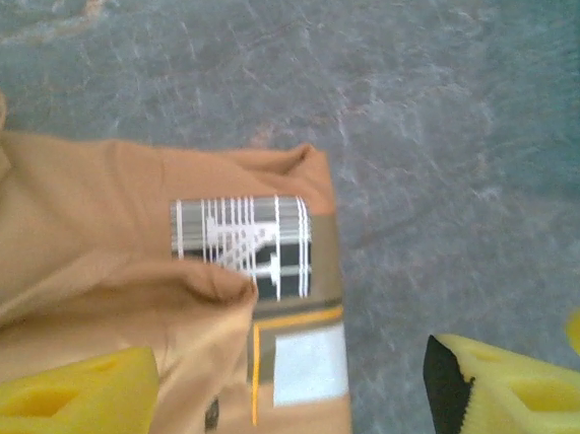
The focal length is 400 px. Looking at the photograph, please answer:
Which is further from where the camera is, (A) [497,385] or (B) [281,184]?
(B) [281,184]

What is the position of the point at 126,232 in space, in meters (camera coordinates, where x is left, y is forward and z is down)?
(0.079, 0.191, 0.008)

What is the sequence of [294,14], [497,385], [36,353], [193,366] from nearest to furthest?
[497,385], [36,353], [193,366], [294,14]

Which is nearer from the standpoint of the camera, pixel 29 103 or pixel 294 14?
pixel 29 103

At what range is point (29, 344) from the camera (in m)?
0.152

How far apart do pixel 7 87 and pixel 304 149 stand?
0.158 meters

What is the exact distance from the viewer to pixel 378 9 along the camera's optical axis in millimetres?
288

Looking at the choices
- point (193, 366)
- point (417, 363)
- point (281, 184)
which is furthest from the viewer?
point (417, 363)

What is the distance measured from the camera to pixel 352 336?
26.7 cm

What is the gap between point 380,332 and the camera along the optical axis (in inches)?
10.90

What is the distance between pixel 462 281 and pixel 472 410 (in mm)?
268

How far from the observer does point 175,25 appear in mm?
223

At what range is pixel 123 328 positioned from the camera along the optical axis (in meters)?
0.165

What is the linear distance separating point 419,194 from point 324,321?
12.8cm

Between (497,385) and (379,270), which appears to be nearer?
(497,385)

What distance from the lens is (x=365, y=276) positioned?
0.273 metres

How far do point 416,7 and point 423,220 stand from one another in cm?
16.5

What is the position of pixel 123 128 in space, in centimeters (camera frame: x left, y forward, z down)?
(8.8, 20.9, -4.7)

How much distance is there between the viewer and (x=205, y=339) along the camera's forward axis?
0.179 metres

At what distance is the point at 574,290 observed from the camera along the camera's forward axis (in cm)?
37.7

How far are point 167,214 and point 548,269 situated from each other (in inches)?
13.32

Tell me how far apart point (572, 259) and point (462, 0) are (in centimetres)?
25.7

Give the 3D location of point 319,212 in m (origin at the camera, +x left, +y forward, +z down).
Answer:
(-0.017, 0.226, -0.003)
